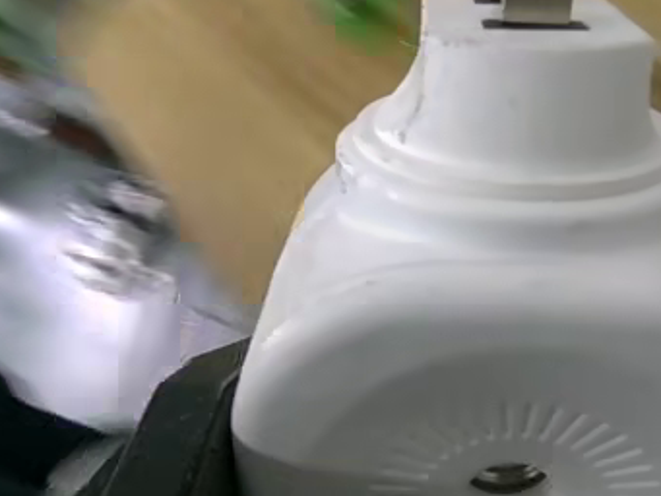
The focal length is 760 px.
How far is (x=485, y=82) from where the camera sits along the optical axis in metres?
0.063

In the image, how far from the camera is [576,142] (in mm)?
64

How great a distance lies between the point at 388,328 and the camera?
6.4 centimetres

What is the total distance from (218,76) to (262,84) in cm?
5.8

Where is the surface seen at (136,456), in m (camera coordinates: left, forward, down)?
(0.017, 0.070, 0.019)

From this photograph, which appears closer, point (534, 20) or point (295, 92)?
point (534, 20)

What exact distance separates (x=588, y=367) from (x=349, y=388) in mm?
21

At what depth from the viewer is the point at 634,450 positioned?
0.067 metres

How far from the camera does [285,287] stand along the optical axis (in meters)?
0.076

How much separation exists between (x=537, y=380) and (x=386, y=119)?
30 millimetres

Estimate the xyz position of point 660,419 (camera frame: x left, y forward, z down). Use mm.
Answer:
(-30, 65, 15)

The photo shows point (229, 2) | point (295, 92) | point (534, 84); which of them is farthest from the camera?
point (229, 2)

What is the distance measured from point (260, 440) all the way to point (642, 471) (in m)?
0.036

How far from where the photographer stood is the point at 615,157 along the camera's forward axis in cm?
6.5

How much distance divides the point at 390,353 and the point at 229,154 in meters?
0.498

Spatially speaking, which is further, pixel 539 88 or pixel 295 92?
pixel 295 92

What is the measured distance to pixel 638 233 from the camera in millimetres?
65

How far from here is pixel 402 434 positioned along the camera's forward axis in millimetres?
69

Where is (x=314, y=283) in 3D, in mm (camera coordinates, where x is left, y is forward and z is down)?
(1, 69, 3)

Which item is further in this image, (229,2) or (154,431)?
(229,2)

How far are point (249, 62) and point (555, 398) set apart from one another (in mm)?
543

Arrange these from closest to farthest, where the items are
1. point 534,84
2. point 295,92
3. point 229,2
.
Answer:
1. point 534,84
2. point 295,92
3. point 229,2

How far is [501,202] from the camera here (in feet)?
0.212
